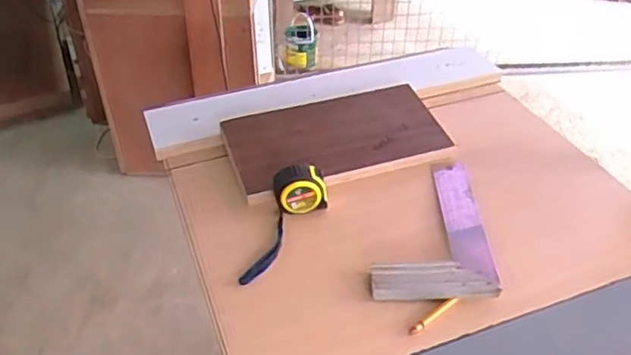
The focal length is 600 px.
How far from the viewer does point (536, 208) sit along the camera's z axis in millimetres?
773

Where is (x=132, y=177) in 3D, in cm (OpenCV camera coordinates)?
(-66.4, -0.1, 216.2)

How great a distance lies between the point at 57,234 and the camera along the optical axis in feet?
6.416

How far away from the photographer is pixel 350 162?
80.4cm

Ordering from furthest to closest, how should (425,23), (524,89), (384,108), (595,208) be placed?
(524,89) → (425,23) → (384,108) → (595,208)

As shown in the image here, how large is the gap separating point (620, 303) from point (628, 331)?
3.8cm

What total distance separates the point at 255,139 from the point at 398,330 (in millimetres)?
331

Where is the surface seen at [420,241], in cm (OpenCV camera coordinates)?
(12.6, 7.7, 71.4)

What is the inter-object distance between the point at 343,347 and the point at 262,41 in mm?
1658

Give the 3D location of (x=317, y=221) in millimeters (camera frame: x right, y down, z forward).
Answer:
(2, 56, 747)

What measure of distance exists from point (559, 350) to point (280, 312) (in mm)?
283

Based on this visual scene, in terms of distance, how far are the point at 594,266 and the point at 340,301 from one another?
0.297 m

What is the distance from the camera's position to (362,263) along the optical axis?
2.214 feet

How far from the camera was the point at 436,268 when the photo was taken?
0.653 meters

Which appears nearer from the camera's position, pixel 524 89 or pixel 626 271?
pixel 626 271

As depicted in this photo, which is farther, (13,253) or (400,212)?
(13,253)

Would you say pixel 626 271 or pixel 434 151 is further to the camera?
pixel 434 151

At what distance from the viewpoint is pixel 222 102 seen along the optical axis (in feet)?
2.957

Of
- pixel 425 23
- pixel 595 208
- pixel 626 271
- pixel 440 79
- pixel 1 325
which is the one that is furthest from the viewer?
pixel 425 23

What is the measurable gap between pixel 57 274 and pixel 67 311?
162 mm

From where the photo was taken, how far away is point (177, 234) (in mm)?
1850

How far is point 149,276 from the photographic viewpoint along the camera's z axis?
1.793 metres

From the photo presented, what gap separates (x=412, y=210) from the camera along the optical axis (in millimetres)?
756
